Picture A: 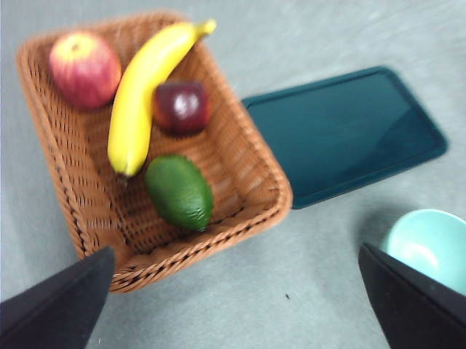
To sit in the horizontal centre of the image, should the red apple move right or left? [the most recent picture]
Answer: right
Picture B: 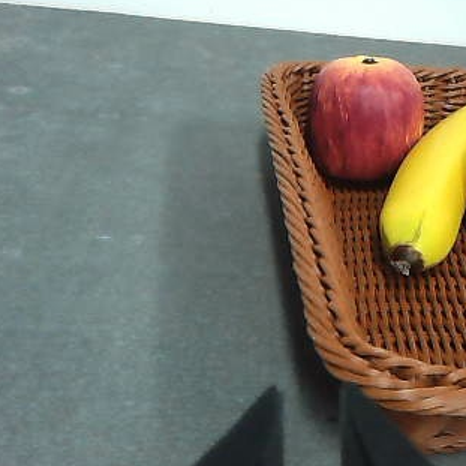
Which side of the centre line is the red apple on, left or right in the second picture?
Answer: right
